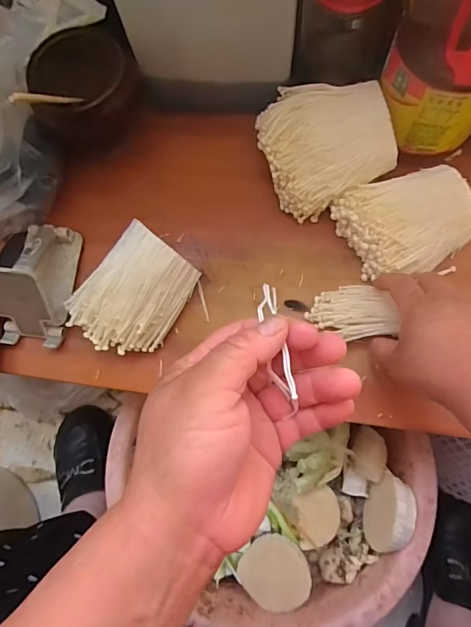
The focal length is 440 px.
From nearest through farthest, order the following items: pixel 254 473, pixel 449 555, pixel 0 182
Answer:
pixel 254 473
pixel 0 182
pixel 449 555

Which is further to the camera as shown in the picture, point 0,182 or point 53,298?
point 53,298

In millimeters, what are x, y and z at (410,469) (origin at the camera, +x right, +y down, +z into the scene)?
(213, 190, 535)

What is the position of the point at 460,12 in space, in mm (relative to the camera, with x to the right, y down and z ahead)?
(174, -232, 340)

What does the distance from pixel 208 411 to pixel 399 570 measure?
17.46 inches

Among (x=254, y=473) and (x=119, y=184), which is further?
(x=119, y=184)

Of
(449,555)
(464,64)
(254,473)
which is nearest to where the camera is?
(254,473)

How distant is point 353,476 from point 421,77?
1.522ft

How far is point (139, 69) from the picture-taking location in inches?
18.04

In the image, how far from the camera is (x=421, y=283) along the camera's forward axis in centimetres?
40.2

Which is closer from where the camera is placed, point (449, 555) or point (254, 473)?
point (254, 473)

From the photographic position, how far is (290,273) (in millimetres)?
480

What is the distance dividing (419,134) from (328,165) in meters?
0.097

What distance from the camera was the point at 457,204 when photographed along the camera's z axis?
1.400 ft

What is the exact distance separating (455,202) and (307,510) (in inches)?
15.79

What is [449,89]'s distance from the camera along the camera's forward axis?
37.9cm

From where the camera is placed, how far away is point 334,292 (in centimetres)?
46.0

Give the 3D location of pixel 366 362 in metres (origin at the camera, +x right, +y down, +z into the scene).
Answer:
(0.134, 0.050, 0.451)

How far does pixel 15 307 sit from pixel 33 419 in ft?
1.122

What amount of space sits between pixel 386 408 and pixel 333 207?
21.4cm

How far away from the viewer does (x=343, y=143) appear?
43.1 cm

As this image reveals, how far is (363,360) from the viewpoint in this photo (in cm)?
45.2

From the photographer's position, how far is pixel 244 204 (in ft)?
1.639
